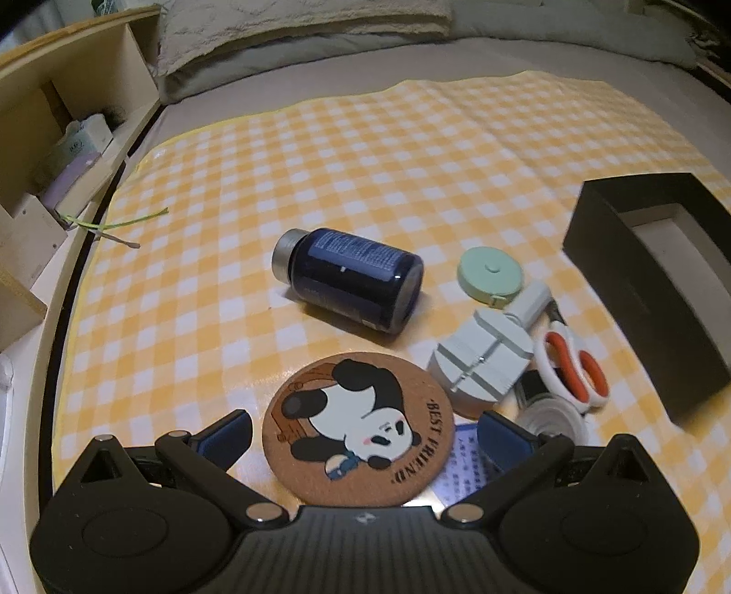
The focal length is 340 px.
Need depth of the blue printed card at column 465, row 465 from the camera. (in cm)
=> About 15.5 cm from the camera.
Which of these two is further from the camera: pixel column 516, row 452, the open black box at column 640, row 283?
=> The open black box at column 640, row 283 is further.
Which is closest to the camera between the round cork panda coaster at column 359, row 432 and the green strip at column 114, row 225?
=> The round cork panda coaster is in front.
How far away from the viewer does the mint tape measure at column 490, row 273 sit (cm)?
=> Around 23.2 cm.
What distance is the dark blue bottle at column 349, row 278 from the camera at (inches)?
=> About 7.6 in from the camera.
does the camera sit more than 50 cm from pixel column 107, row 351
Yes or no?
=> no
